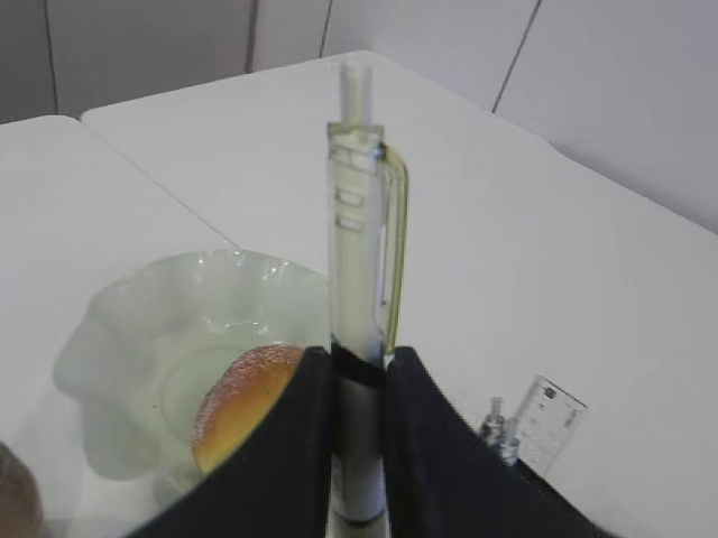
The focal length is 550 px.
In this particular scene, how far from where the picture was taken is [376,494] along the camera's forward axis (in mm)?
115

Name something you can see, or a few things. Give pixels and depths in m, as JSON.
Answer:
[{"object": "white pen", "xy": [360, 337], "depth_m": 0.108}]

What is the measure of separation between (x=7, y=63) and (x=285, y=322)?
95.9 centimetres

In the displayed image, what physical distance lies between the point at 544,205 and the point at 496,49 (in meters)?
0.339

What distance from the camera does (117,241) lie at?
542 mm

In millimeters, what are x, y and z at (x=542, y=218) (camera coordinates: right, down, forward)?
(245, -40, 747)

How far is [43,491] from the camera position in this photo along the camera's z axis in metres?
0.348

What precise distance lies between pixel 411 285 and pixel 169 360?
0.254 meters

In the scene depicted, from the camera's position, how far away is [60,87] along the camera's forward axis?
116.6 cm

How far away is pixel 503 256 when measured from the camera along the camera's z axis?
66.0 centimetres

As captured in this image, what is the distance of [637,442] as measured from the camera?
48.1cm

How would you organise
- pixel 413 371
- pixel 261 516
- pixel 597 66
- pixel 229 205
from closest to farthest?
pixel 261 516, pixel 413 371, pixel 229 205, pixel 597 66

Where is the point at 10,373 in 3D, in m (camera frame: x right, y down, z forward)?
(-0.257, 0.093, 0.408)

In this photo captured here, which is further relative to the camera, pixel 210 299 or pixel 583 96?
pixel 583 96

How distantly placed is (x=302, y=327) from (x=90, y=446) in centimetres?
18.9

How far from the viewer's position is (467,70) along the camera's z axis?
39.69 inches

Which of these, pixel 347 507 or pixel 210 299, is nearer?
pixel 347 507

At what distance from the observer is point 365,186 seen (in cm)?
10.0
